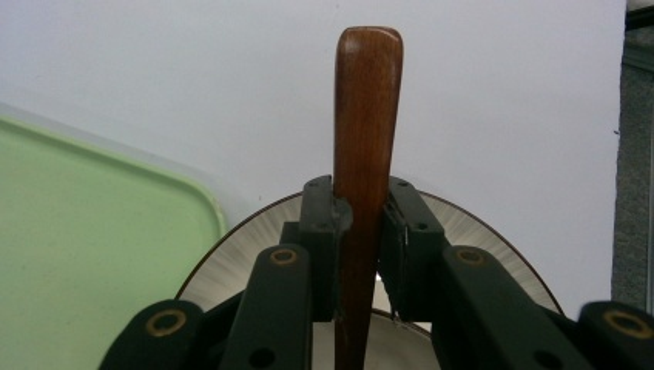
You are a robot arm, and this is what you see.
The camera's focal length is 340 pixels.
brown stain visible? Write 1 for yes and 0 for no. 0
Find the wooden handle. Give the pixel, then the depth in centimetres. x=367, y=116, 7.9 cm
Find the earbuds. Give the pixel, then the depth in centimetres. Not found.
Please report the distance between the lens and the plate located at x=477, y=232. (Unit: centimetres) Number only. 15.7
